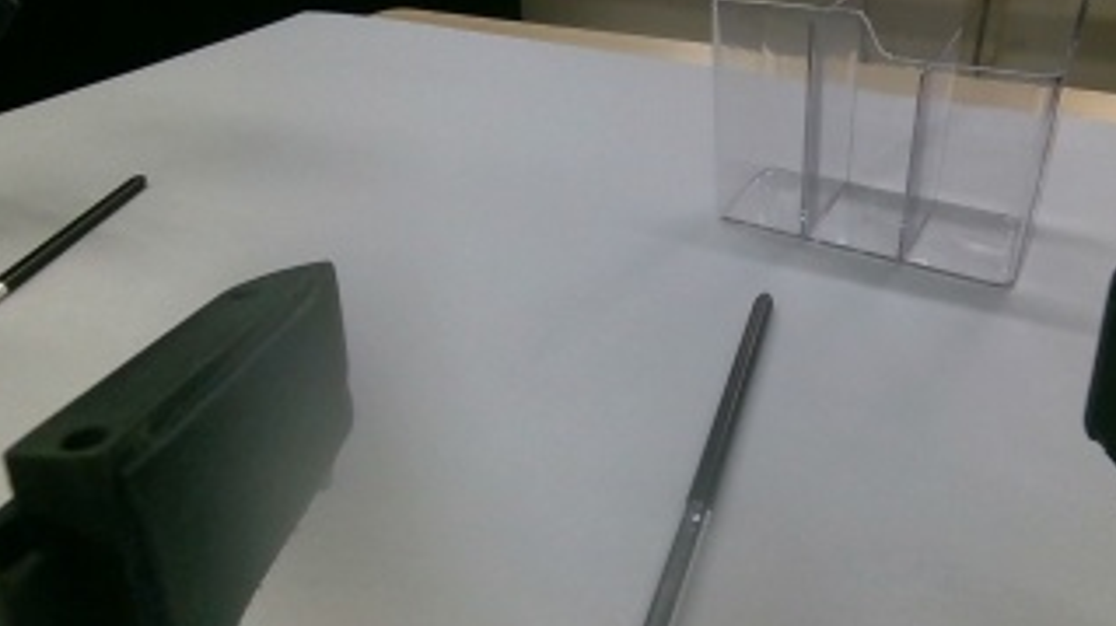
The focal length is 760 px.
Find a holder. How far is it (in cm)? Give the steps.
Pixel: (890, 71)
Edges: (714, 60), (1051, 139)
Span in the image = sqrt((1051 - 714)^2 + (139 - 60)^2) = 346 px
Real span ≈ 12.6 cm
Distance = focal length * real span / span in the image = 760 * 12.6 / 346 = 27.7 cm
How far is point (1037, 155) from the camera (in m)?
0.260
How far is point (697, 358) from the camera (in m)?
0.266
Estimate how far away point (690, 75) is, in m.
0.511
